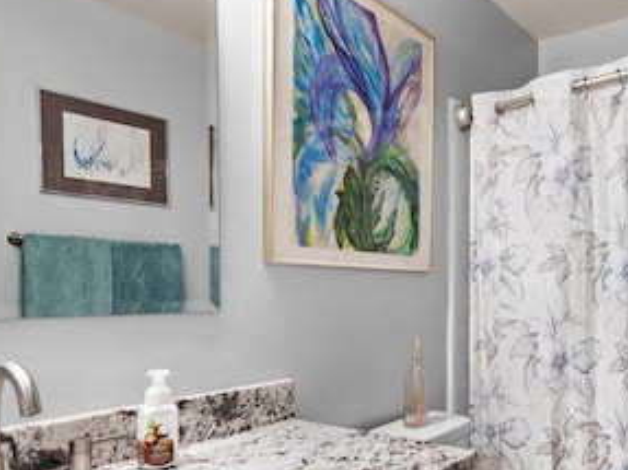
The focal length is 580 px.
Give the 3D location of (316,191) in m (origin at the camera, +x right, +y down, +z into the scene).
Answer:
(0.02, -0.11, 1.61)

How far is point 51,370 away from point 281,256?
56cm

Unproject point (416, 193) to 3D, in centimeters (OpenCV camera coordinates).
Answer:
(36, -14, 196)

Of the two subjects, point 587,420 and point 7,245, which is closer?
point 7,245

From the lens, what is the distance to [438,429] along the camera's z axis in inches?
68.8

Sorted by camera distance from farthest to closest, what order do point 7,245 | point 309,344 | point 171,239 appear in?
point 309,344 → point 171,239 → point 7,245

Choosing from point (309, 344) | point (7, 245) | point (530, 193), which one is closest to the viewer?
point (7, 245)

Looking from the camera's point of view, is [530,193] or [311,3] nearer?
[311,3]

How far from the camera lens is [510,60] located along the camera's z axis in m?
2.51

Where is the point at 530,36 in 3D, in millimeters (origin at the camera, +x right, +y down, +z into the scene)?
(1014, -923, 2650)

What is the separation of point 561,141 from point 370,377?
1.01 meters

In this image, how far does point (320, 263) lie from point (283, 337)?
8.9 inches

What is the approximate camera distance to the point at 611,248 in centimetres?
170

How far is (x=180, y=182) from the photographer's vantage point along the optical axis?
1354mm

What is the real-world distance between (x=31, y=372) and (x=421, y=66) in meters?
1.45

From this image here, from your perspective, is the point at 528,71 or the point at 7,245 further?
the point at 528,71

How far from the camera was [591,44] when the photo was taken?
2527 millimetres

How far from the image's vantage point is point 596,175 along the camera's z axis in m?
1.79

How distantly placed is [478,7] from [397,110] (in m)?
0.77

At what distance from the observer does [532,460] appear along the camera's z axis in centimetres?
185

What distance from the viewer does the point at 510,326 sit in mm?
1953

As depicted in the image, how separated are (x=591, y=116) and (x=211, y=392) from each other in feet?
4.73

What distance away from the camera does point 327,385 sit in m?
1.61
